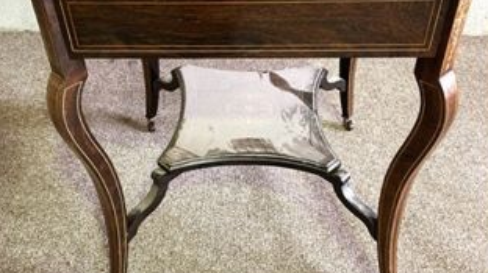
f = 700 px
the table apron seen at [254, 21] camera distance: 808 mm
